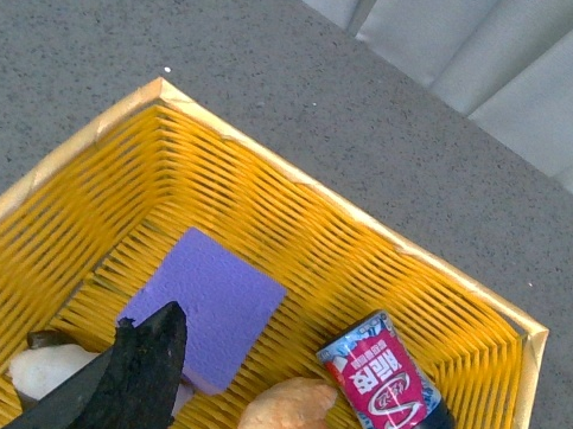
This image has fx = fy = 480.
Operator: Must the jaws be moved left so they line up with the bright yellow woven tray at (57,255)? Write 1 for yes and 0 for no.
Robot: 1
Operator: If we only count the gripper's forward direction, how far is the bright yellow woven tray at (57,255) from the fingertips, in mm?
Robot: 128 mm.
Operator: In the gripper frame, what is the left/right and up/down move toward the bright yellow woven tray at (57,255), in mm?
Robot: Left: 155 mm, down: 66 mm.
